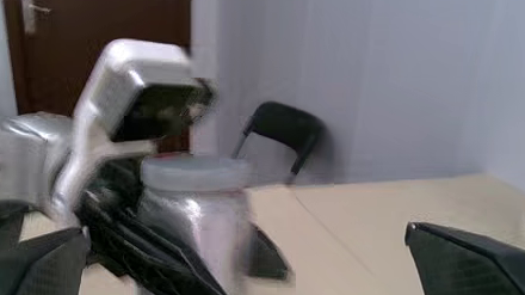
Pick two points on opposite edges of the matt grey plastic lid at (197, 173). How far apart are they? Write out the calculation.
Real size: about 4.9 cm
Opposite edges: (142, 171), (248, 175)
Size in pixels = sqrt((248 - 142)^2 + (175 - 171)^2) = 106 px
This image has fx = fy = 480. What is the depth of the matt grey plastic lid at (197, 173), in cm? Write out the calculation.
Distance from the camera = focal length * real size / size in pixels = 480 * 4.9 / 106 = 22.2 cm
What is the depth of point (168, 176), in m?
0.210
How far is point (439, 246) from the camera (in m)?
0.091
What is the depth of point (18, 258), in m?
0.077
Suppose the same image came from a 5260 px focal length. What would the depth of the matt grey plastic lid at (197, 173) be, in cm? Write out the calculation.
Distance from the camera = focal length * real size / size in pixels = 5260 * 4.9 / 106 = 243.2 cm
